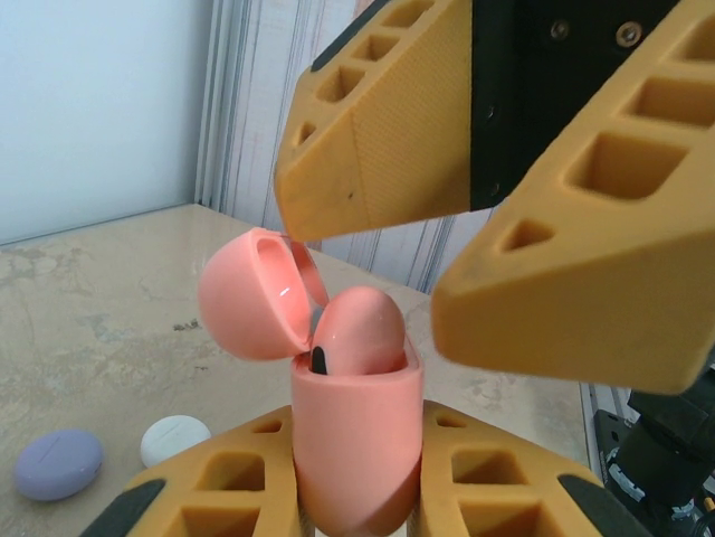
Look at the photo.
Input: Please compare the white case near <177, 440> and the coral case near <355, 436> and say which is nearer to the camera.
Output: The coral case.
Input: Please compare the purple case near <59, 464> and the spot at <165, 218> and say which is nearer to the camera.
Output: The purple case near <59, 464>.
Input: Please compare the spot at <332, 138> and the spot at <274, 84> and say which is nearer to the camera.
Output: The spot at <332, 138>.
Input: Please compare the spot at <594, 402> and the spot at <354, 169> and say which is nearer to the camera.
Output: The spot at <354, 169>.
